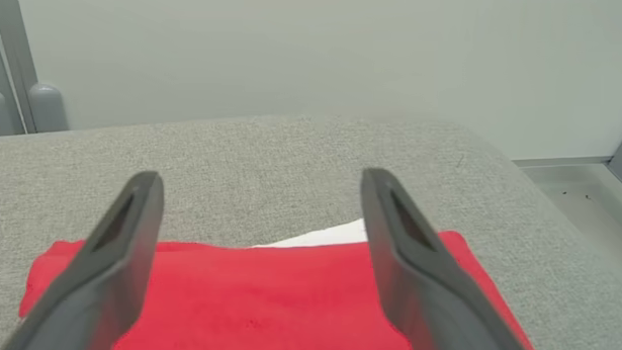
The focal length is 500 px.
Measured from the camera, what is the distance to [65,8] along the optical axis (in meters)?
0.532

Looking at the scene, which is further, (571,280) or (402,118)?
(402,118)

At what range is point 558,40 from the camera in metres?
0.720

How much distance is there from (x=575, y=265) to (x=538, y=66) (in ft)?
1.582

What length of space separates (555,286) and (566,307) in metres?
0.014

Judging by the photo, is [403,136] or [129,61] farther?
[129,61]

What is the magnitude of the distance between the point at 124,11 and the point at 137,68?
0.078m

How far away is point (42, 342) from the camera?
0.216 feet

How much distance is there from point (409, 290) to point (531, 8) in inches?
27.10

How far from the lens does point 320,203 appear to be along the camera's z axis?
1.104ft

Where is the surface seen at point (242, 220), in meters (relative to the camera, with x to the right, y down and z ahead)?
(-0.044, 0.028, 0.314)

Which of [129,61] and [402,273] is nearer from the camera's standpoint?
[402,273]

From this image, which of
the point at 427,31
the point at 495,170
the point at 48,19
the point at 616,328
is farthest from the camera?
the point at 427,31

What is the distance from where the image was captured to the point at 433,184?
1.229ft

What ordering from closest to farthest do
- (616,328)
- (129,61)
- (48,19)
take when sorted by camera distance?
(616,328) → (48,19) → (129,61)

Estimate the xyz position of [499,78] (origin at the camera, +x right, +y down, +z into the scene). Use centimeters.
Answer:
(26.5, -14.0, 74.9)

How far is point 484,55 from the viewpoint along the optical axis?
0.714 meters

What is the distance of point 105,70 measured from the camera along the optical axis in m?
0.599

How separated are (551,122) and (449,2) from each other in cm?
30.9

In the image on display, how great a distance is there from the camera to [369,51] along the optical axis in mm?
674

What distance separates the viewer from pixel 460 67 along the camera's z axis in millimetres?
722

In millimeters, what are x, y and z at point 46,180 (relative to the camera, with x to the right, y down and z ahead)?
(-175, 4, 312)

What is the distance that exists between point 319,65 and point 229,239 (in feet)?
1.384
